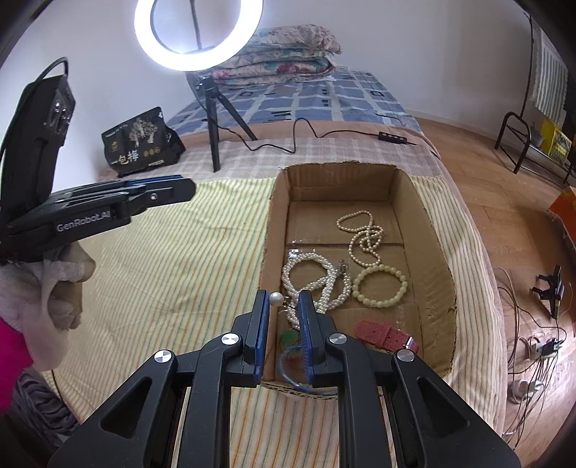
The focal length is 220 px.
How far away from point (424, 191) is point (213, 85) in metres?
0.433

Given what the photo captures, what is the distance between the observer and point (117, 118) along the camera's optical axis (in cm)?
54.1

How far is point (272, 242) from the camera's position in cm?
22.8

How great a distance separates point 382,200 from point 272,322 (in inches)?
8.94

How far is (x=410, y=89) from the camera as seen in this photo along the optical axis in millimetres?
1113

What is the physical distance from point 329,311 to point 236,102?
33.85 inches

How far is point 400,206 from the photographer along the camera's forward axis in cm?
26.4

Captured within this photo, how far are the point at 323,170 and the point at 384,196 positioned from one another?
0.098 m

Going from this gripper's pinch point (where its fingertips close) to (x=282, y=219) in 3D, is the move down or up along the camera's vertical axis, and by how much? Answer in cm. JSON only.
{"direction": "up", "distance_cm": 6.2}

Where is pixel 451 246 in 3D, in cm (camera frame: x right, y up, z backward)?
(22.9, -0.9, -23.9)

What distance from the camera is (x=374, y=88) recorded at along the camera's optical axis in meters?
0.803

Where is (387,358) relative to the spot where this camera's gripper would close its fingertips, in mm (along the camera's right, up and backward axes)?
(37, -7, 63)

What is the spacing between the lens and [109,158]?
1.453ft

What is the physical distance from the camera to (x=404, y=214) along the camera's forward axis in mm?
252

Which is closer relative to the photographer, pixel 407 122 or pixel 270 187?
pixel 270 187

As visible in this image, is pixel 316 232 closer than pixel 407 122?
Yes

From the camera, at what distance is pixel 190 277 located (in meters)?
0.269

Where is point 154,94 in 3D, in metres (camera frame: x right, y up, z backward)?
(-0.562, 0.634, -0.692)

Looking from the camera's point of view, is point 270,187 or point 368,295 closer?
point 368,295

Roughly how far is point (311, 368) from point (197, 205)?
0.340 meters

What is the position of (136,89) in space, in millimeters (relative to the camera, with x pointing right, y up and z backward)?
(-585, 598, -579)

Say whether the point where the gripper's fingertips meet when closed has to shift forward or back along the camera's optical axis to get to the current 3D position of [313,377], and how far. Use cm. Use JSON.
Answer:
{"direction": "back", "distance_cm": 6.7}

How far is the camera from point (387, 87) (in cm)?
116.0

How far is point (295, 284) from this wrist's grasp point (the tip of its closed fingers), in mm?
113

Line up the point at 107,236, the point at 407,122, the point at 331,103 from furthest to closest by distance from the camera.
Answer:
the point at 331,103
the point at 407,122
the point at 107,236

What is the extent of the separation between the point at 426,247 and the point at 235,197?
11.17 inches

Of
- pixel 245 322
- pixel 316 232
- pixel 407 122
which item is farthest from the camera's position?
pixel 407 122
